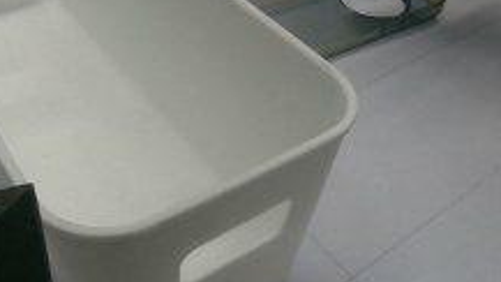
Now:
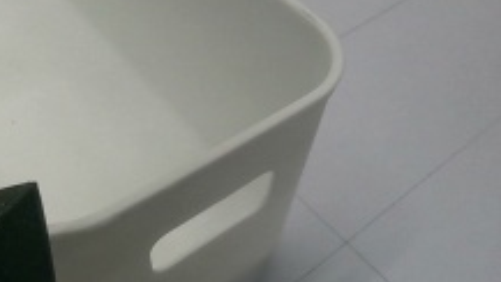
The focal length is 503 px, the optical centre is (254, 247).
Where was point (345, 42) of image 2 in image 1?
[354, 98]
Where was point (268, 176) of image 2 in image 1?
[287, 205]
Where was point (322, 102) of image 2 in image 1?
[337, 140]
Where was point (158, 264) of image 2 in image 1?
[185, 278]
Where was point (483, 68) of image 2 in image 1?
[481, 126]
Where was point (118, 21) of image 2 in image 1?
[150, 70]
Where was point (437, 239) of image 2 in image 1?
[438, 278]
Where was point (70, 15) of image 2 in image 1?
[104, 63]
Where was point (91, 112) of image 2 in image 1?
[119, 149]
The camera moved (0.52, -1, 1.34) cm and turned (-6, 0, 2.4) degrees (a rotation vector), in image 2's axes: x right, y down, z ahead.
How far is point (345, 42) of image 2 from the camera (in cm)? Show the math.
Same point in image 1: (354, 98)
Lens distortion: small
Without the rotation = (354, 98) rotated by (6, 0, -2.4) degrees = (350, 34)
Parallax in y = 34 − 42 = -8 px, too small to triangulate
Depth ≈ 27.2 cm
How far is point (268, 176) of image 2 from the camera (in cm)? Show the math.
Same point in image 1: (287, 205)
Lens distortion: small
Without the rotation = (287, 205) rotated by (6, 0, -2.4) degrees = (285, 150)
Parallax in y = 150 − 176 = -26 px
Pixels from centre = 150 − 247 = -97 px
Depth = (focal length × move down − pixels from centre × move ahead) ÷ parallax = (503 × (-1) − (-97) × 1.34) ÷ (-26) = (-503 − (-129.98)) ÷ (-26) = -373.02 ÷ (-26) = 14.3 cm
